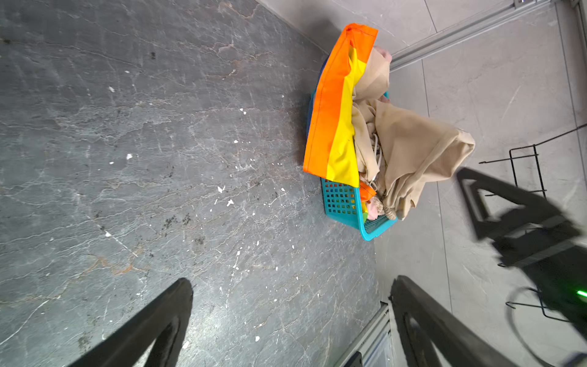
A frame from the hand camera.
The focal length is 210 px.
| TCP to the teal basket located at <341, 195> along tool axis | 30.2 centimeters |
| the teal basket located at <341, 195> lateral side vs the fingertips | right |
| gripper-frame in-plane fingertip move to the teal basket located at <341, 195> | 10.6 centimeters to the right / 13.8 centimeters down |
